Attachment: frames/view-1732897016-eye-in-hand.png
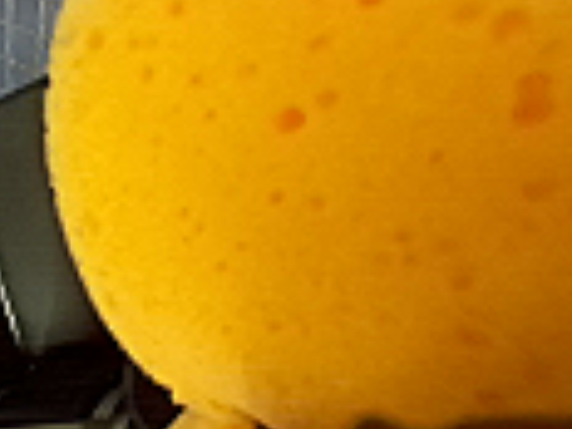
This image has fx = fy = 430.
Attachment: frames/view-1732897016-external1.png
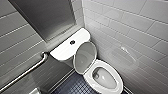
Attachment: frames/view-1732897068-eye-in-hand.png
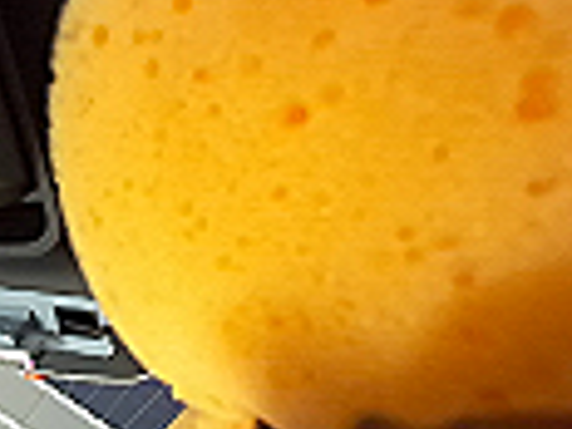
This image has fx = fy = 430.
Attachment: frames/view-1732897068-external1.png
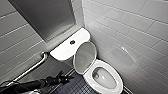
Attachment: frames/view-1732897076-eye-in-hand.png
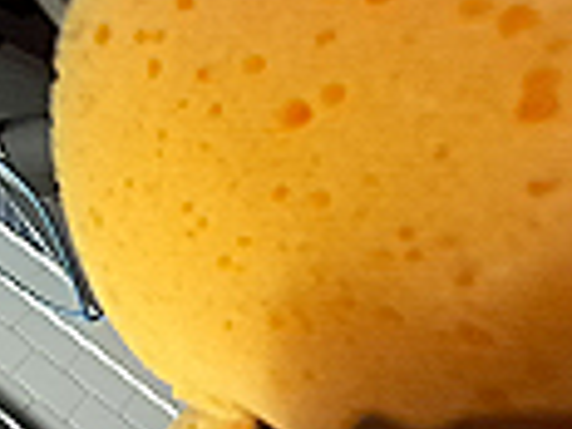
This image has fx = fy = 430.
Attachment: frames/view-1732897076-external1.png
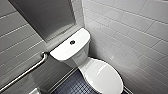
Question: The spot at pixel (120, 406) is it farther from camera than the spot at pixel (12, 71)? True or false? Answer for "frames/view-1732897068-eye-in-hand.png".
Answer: True

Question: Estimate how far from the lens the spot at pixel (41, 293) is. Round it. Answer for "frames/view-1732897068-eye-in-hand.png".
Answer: The distance between the lens and the spot at pixel (41, 293) is 33 cm.

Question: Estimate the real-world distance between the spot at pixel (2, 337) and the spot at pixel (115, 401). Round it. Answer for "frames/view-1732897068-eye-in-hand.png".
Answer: distance from the spot at pixel (2, 337) to the spot at pixel (115, 401) is roughly 76 cm

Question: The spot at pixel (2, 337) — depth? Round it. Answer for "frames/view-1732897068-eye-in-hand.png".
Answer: In camera coordinates, the spot at pixel (2, 337) has a depth of 33 cm.

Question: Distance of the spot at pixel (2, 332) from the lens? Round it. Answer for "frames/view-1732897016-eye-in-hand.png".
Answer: Relative to the camera, the spot at pixel (2, 332) sits at a depth of 42 cm.

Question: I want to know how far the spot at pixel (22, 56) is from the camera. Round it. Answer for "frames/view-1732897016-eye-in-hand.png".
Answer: By my estimate, the spot at pixel (22, 56) is 58 cm from the camera.

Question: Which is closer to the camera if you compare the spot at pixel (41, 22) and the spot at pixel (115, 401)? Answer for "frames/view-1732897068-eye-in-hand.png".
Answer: Of the spot at pixel (115, 401) and the spot at pixel (41, 22), the one nearer the lens is the spot at pixel (41, 22).

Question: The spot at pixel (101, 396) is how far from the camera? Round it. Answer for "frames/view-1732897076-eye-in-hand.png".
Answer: The z-distance from the camera to the spot at pixel (101, 396) is 100 cm.

